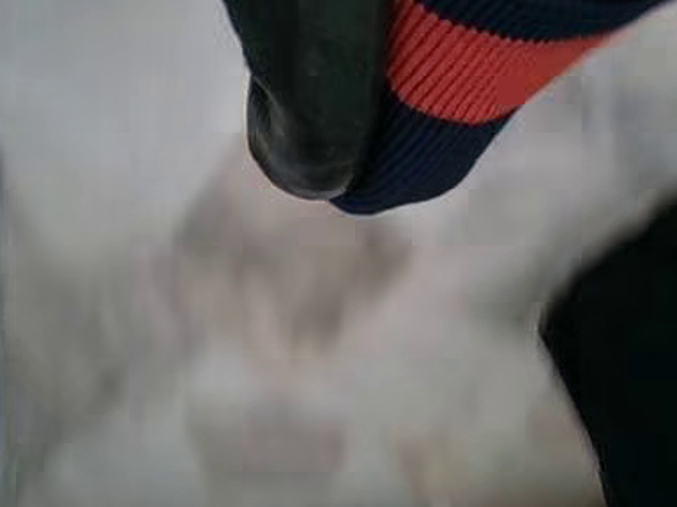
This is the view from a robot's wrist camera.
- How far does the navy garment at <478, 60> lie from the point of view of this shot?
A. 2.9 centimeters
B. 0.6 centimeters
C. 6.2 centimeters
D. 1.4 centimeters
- C. 6.2 centimeters
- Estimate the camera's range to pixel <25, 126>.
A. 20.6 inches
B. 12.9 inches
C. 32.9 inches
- C. 32.9 inches
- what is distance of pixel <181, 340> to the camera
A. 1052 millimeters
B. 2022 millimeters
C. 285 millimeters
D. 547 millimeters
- A. 1052 millimeters
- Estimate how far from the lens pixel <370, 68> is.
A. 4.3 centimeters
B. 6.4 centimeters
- B. 6.4 centimeters
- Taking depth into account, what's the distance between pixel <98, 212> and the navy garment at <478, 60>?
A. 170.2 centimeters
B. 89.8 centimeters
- B. 89.8 centimeters
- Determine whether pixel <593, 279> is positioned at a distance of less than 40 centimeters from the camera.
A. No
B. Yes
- A. No
